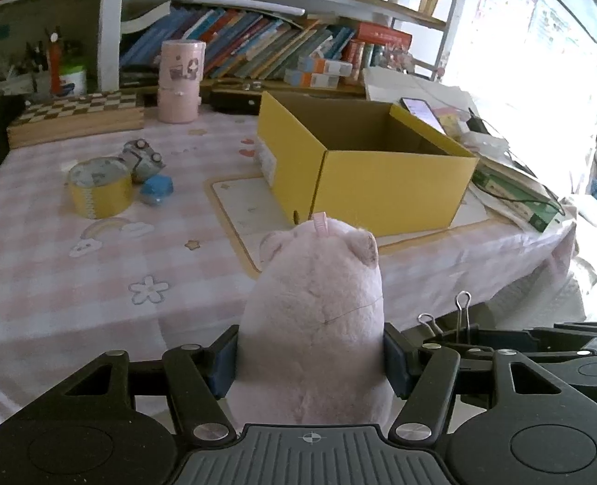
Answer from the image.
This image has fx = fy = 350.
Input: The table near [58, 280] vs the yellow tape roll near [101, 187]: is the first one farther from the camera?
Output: No.
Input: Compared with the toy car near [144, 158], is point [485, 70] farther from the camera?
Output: Yes.
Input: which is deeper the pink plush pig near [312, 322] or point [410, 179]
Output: Point [410, 179] is farther.
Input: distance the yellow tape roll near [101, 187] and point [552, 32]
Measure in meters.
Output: About 2.386 meters.
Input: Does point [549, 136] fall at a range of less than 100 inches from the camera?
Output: Yes.
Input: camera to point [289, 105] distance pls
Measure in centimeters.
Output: Close to 49.2 centimeters.
